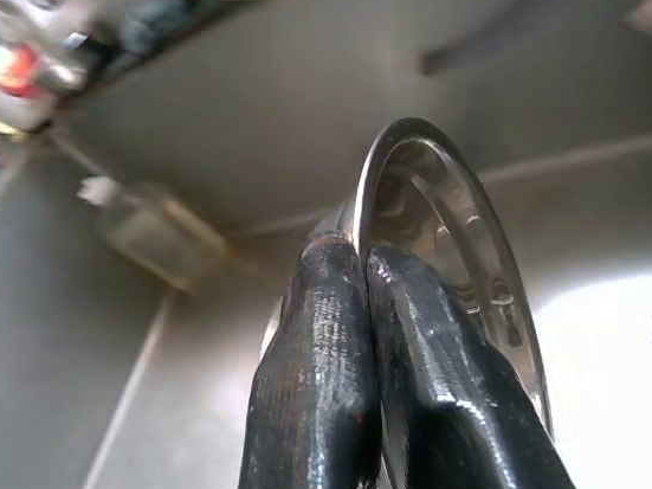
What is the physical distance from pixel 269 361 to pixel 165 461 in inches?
17.18

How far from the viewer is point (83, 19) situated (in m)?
0.409

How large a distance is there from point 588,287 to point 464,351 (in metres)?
0.296

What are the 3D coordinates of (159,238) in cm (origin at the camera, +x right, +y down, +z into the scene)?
(-17.6, -0.7, 49.4)

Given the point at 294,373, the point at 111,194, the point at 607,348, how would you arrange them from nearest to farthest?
the point at 294,373, the point at 607,348, the point at 111,194

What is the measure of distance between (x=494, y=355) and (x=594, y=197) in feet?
1.095

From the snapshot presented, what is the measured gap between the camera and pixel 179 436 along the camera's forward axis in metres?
0.443

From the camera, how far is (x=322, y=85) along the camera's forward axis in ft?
1.183

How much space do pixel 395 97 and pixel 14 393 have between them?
415 millimetres

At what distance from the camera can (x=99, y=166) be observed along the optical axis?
0.501 meters

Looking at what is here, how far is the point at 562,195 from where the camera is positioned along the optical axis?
0.362 metres

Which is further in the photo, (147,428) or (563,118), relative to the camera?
(147,428)

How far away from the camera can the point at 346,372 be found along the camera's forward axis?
6.1 cm

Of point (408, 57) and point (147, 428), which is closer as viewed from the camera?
point (408, 57)

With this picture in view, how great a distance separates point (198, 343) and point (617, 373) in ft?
1.243

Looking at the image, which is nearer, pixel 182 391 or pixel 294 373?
pixel 294 373

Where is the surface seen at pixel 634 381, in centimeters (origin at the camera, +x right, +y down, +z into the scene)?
(17.5, 7.8, 27.2)

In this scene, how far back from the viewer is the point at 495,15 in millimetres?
286

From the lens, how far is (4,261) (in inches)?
16.64

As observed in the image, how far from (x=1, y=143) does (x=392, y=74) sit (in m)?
0.395

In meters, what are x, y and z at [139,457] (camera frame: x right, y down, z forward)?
(-0.180, 0.205, 0.453)

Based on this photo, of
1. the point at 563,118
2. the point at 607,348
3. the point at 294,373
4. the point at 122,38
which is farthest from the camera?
the point at 122,38

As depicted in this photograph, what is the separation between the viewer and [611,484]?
251 mm
